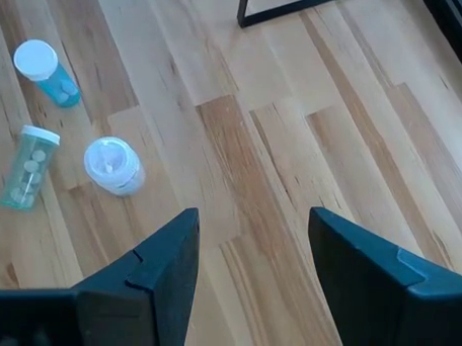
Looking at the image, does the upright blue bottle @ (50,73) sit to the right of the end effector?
Nope

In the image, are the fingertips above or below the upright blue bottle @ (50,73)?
Below

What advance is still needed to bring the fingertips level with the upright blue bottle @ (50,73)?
13.7 cm

